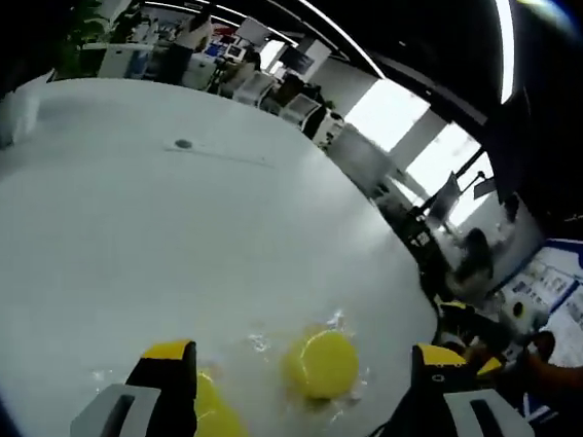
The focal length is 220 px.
The distance between the lens and the spot at pixel (385,111) is 451.9 cm.
From the viewpoint of this photo, the spot at pixel (220,162) is 42.6 cm away.
Of the spot at pixel (177,239) and the spot at pixel (468,210), the camera is closer to the spot at pixel (177,239).
The spot at pixel (176,327) sits 16.6 cm from the camera.
The distance between the camera and the spot at pixel (249,79) comes out to 219.7 cm.
The spot at pixel (177,239) and the spot at pixel (385,111) are 558.0 cm apart.
The distance between the lens and the spot at pixel (331,370) is 17.2 cm.
Measured in 3D, the distance from the spot at pixel (176,327) to the spot at pixel (331,370) is 15.7 cm.
